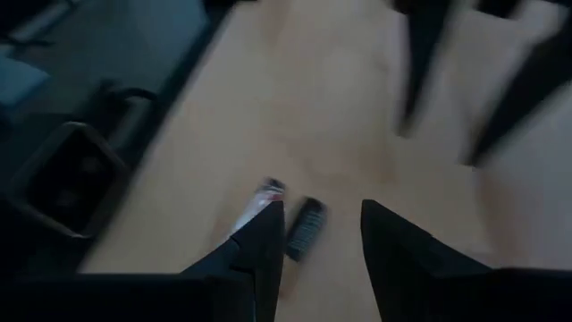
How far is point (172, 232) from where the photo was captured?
151 mm

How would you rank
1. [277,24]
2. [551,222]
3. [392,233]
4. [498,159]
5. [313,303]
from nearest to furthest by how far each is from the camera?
[392,233] → [313,303] → [551,222] → [498,159] → [277,24]

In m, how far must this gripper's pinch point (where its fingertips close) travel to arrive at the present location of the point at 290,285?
0.047

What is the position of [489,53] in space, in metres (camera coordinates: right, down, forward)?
(0.168, -0.091, 0.240)

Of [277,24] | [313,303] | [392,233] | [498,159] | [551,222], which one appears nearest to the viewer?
[392,233]

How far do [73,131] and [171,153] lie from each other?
0.057 m

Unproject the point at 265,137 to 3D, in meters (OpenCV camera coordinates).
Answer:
(-0.014, -0.016, 0.188)

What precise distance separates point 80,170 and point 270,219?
0.350 feet

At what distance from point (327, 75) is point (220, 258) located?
190 mm

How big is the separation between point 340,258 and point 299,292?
0.084ft

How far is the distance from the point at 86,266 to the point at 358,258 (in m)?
0.133

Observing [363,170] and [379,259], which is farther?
[363,170]

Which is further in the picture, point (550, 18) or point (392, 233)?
point (550, 18)

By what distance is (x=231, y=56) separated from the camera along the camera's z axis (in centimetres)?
24.1

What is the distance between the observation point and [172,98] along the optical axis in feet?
0.691

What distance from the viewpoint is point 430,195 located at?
0.531ft

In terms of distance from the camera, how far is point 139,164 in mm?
176

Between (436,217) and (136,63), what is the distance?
0.242m

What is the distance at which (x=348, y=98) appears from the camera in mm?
209

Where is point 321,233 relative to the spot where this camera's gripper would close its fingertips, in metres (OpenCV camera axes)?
(0.006, 0.018, 0.040)

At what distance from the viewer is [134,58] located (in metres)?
0.237

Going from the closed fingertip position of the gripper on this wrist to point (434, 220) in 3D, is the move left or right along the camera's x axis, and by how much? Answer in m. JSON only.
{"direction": "right", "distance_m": 0.067}

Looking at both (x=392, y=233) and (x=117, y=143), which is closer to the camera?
(x=392, y=233)

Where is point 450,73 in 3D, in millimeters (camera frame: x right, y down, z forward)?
(126, -69, 225)

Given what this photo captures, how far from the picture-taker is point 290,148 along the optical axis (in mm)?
183

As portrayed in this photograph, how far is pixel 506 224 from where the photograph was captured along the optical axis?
15.1 centimetres

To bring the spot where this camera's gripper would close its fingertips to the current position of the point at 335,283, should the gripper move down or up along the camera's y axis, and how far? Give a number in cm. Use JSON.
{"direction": "down", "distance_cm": 3.8}
